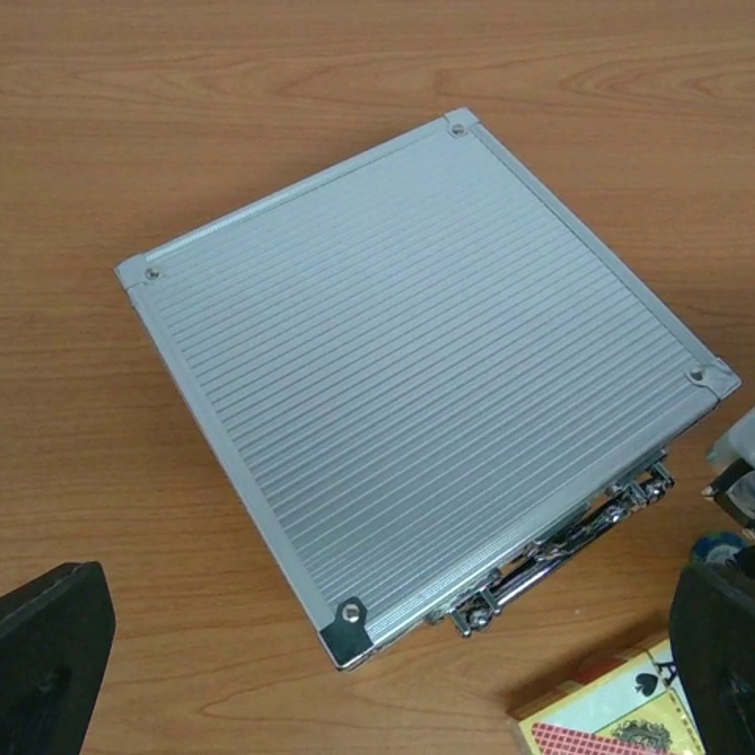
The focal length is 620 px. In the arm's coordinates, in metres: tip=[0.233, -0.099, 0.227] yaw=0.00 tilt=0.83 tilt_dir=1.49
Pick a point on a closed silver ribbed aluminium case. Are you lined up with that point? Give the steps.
Closed silver ribbed aluminium case: pixel (417, 370)
Going straight down, the gripper lands at: (358, 620)
Offset right in the image: about 0.023 m
Offset up in the image: about 0.098 m
Image right, in the arm's axes = (cos(yaw), sin(yaw)) = (cos(0.00), sin(0.00)) = (1.000, 0.000)
Image up, in the arm's axes = (-sin(yaw), cos(yaw)) = (0.000, 1.000)
Move = offset right * image right + offset up * image up = 0.023 * (1.000, 0.000) + 0.098 * (0.000, 1.000) = (0.023, 0.098) m
New position = tip + move = (0.233, -0.099) + (0.023, 0.098) = (0.256, -0.001) m
Length of the move = sqrt(0.023^2 + 0.098^2) = 0.101 m
Lined up (within 0.02 m)? 0.101 >= 0.02, so no
